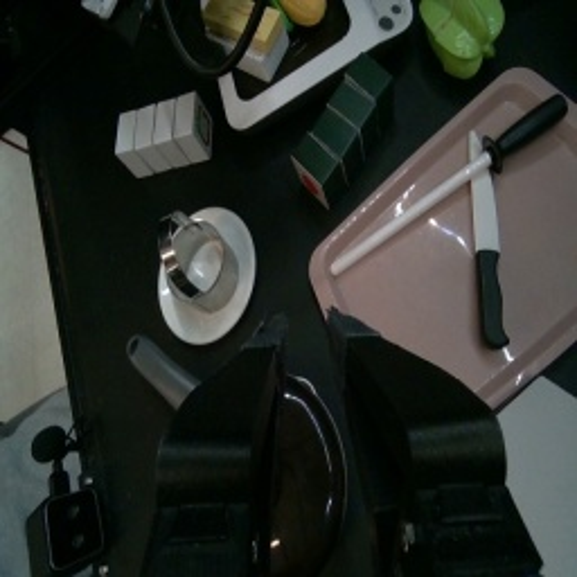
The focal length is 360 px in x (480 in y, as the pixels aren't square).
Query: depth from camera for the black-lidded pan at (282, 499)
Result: 26.7 centimetres
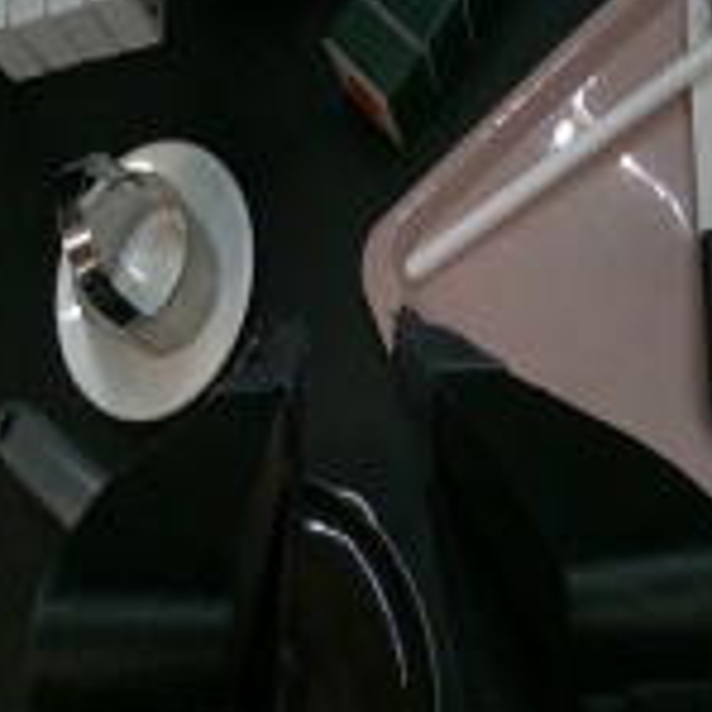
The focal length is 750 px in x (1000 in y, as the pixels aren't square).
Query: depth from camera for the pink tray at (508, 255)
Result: 31.3 centimetres
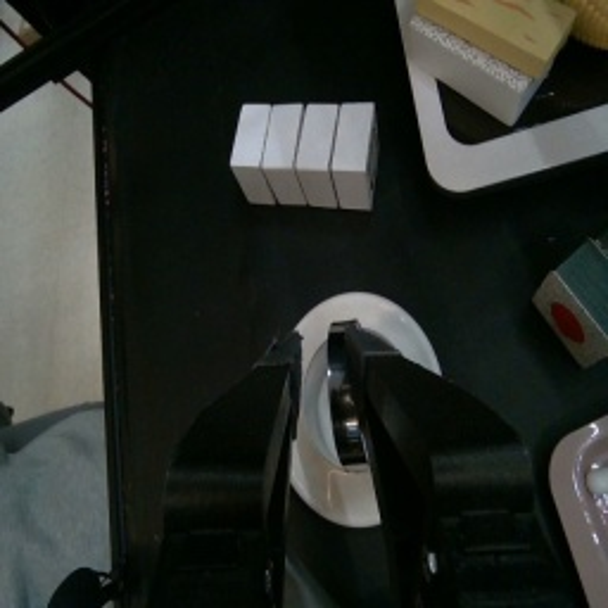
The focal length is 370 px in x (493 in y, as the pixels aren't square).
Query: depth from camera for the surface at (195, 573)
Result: 6.6 centimetres
